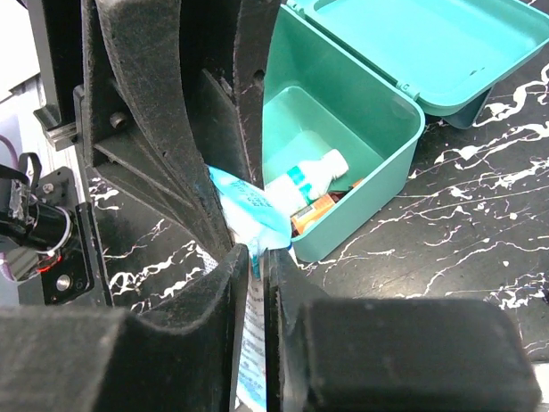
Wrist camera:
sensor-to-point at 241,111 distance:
5.4 inches
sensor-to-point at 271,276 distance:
4.2 inches
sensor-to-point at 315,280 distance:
14.7 inches
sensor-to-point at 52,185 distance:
19.9 inches
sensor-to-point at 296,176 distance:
14.5 inches
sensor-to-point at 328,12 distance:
15.1 inches
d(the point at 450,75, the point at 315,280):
9.3 inches
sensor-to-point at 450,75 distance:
12.3 inches
